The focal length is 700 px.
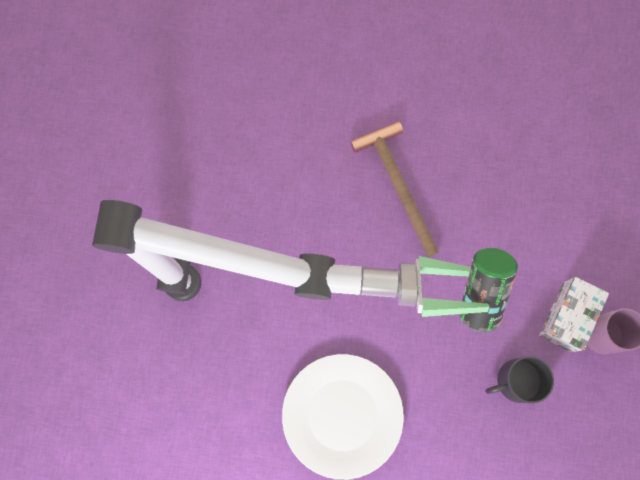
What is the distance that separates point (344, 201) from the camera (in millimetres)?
1456

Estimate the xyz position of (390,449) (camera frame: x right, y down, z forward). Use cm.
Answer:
(13.3, 39.6, 132.7)

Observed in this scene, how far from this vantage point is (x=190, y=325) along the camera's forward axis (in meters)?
1.402

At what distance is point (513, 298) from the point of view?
1.409 metres

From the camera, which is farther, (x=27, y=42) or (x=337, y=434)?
(x=27, y=42)

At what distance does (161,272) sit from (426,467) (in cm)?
62.5

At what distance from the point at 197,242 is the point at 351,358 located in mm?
507

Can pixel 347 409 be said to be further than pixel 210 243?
Yes

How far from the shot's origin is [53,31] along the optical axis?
1546mm

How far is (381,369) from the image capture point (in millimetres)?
1358

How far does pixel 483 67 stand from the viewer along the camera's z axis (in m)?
1.520

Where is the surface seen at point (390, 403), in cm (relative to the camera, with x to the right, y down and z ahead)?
(13.6, 31.5, 135.2)

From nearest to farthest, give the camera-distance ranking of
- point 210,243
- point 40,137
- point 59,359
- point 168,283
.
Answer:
point 210,243 < point 168,283 < point 59,359 < point 40,137

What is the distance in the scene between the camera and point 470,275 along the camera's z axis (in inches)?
41.23

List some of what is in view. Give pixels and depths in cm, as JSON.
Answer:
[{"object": "hammer", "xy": [397, 179], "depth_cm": 143.9}, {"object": "mug", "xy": [524, 380], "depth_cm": 137.0}]

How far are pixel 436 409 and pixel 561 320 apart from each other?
0.293m

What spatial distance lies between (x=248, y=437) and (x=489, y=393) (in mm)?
467

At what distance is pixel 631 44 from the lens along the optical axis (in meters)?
1.529
